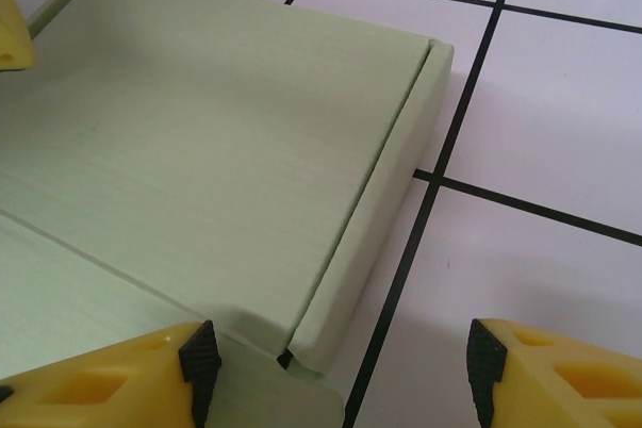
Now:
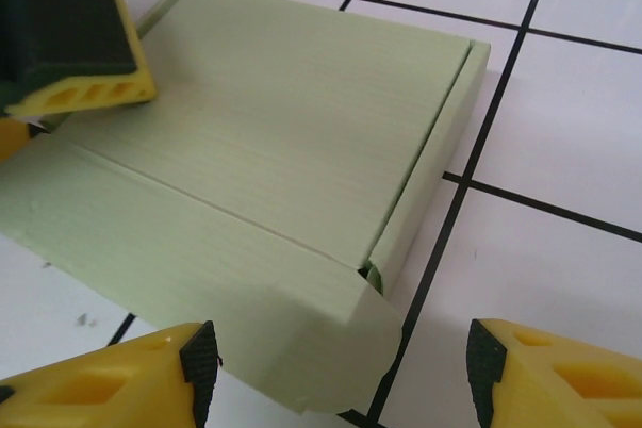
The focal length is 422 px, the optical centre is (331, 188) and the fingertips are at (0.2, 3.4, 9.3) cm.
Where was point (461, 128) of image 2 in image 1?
[426, 130]
